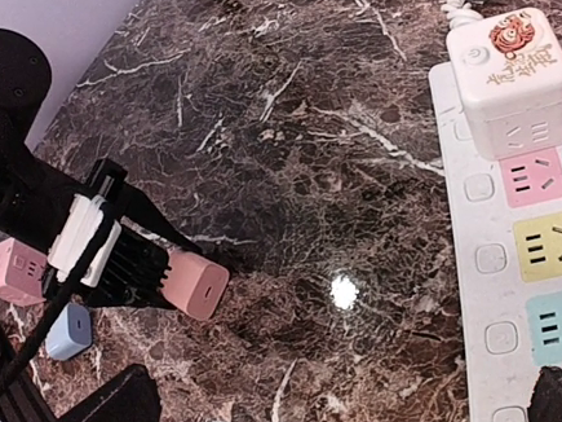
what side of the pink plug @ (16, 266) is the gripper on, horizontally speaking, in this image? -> Right.
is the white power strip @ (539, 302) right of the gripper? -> Yes.
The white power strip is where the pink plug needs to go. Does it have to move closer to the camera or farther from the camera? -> Closer.
